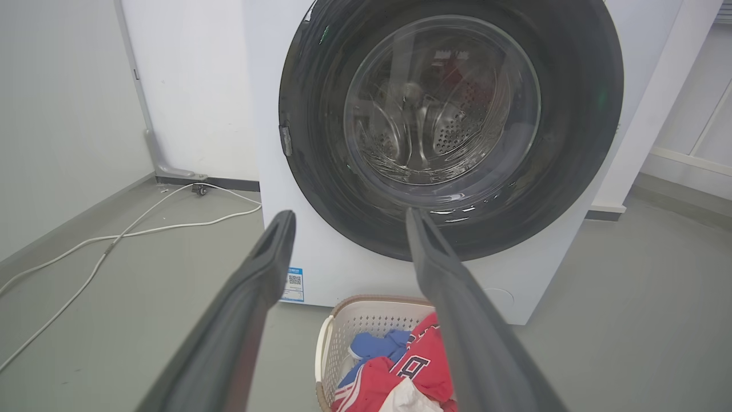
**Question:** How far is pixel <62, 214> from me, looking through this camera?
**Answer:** 83.0 centimeters

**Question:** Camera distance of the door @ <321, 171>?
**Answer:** 47.8 centimeters

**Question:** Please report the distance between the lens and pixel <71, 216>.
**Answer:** 85.6 centimeters

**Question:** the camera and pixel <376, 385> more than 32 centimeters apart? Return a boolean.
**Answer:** True

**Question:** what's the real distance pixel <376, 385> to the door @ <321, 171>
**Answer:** 36.0 centimeters

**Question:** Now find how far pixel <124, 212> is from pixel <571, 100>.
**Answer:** 140.9 centimeters

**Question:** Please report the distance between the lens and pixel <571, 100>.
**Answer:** 39.0 centimeters

